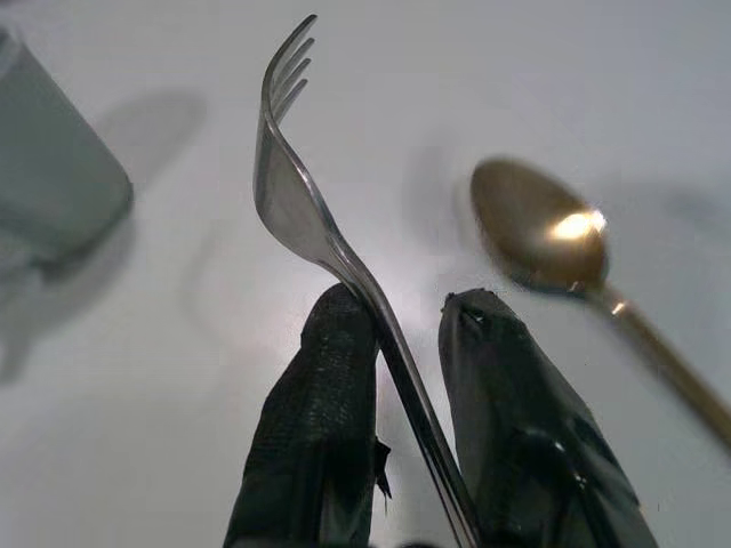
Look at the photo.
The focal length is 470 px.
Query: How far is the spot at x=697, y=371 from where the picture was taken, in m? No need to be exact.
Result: 0.14 meters.
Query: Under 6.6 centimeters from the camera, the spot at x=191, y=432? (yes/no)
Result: No.
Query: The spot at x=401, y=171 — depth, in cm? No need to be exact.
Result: The spot at x=401, y=171 sits about 21 centimeters away.
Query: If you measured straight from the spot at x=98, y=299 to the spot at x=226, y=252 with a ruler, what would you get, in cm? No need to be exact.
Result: Looks like 6 centimeters.
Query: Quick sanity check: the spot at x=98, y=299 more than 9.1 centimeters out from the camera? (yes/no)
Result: Yes.
